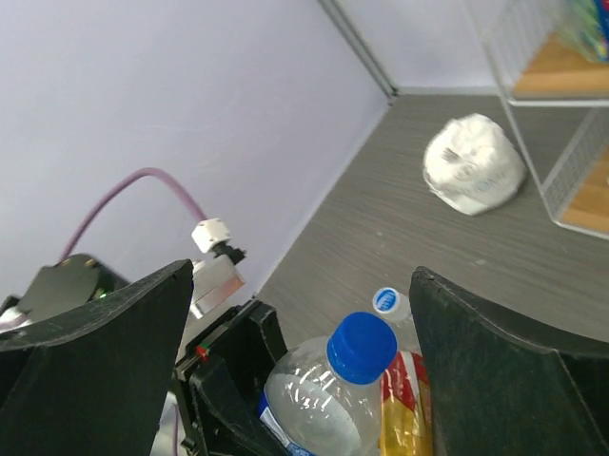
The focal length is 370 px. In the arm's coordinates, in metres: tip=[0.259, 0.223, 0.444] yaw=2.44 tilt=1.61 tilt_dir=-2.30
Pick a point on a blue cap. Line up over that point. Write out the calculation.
Blue cap: at (363, 346)
Where the gripper would land: (366, 321)
Gap right in the image ≈ -0.003 m
Gap up in the image ≈ -0.012 m
Image right, in the arm's axes = (cos(yaw), sin(yaw)) = (cos(2.44), sin(2.44)) = (-0.764, 0.645)
Image up, in the arm's axes = (-sin(yaw), cos(yaw)) = (-0.645, -0.764)
Move = gap right × image right + gap up × image up = -0.003 × (-0.764, 0.645) + (-0.012) × (-0.645, -0.764) = (0.010, 0.007) m
New position = tip + move = (0.259, 0.223) + (0.010, 0.007) = (0.269, 0.230) m
Length of the move = √(0.010² + 0.007²) = 0.012 m
Already lined up (within 0.02 m)? 0.012 < 0.02, so yes
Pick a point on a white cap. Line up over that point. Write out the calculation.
White cap: at (392, 306)
Where the gripper would land: (366, 321)
Gap right in the image ≈ -0.060 m (measured in the arm's xy plane; from this camera angle, the point appears right of the landing spot)
Gap up in the image ≈ 0.109 m
Image right, in the arm's axes = (cos(yaw), sin(yaw)) = (cos(2.44), sin(2.44)) = (-0.764, 0.645)
Image up, in the arm's axes = (-sin(yaw), cos(yaw)) = (-0.645, -0.764)
Move = gap right × image right + gap up × image up = -0.060 × (-0.764, 0.645) + 0.109 × (-0.645, -0.764) = (-0.024, -0.122) m
New position = tip + move = (0.259, 0.223) + (-0.024, -0.122) = (0.235, 0.101) m
Length of the move = √((-0.024)² + (-0.122)²) = 0.124 m
Already lined up (within 0.02 m)? 0.124 ≥ 0.02, so no
